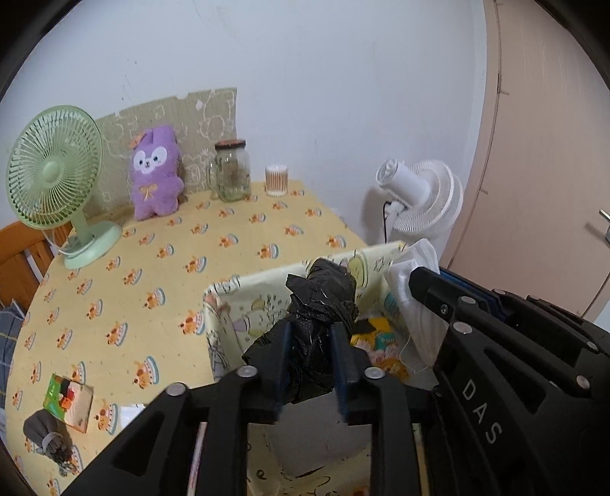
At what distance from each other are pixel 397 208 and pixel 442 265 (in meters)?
0.740

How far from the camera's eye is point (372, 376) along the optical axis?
7.1cm

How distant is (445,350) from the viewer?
2.45 inches

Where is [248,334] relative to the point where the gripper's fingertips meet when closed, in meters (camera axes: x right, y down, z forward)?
(-0.053, 0.025, 0.068)

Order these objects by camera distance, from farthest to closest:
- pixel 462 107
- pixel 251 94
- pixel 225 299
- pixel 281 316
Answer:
1. pixel 462 107
2. pixel 251 94
3. pixel 281 316
4. pixel 225 299

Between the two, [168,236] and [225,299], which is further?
[168,236]

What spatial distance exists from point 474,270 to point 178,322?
1246 mm

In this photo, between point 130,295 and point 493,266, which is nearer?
point 130,295

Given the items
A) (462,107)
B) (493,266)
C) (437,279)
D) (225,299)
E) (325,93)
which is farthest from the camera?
(493,266)

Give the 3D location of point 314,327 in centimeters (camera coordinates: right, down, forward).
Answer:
(0.4, 3.0, 11.5)

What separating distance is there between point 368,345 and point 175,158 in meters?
0.534

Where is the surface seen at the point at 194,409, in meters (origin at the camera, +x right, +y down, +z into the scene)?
(-0.037, 0.047, 0.060)

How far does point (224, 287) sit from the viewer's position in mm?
163

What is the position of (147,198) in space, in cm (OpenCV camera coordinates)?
(-35.8, -15.2, 42.1)

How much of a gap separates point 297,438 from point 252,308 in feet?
0.384

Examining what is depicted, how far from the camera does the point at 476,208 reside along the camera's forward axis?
892 mm

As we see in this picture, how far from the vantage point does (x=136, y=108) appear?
35.7 cm

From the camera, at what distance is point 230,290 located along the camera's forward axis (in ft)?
0.545

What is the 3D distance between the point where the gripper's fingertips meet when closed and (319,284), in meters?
0.026

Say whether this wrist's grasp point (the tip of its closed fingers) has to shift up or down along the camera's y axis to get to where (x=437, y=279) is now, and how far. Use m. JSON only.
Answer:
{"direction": "up", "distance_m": 0.028}

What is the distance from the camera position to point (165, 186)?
0.431 metres

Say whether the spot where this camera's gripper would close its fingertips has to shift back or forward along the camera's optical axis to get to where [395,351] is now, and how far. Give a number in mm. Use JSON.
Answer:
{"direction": "forward", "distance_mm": 67}

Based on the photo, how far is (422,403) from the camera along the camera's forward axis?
0.201ft

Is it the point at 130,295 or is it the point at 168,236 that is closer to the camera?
the point at 130,295

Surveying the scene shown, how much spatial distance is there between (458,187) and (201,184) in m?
0.733

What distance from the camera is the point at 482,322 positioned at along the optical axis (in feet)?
0.217
